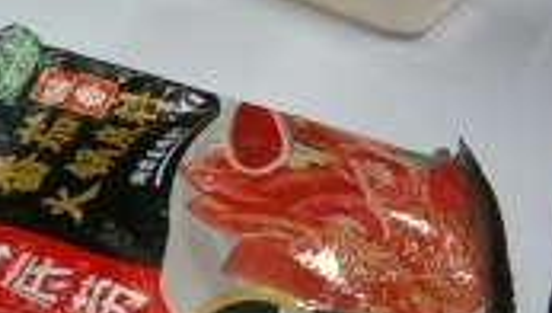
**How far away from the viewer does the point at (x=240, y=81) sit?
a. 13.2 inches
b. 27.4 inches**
a

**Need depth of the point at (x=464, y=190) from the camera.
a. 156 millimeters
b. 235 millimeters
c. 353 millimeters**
b

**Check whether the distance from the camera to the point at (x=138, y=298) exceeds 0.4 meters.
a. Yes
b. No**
b

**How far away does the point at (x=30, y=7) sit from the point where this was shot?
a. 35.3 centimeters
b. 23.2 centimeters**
a

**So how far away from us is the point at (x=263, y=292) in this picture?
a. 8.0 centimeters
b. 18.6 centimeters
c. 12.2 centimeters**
b

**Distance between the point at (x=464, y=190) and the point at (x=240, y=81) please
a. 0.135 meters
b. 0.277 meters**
a

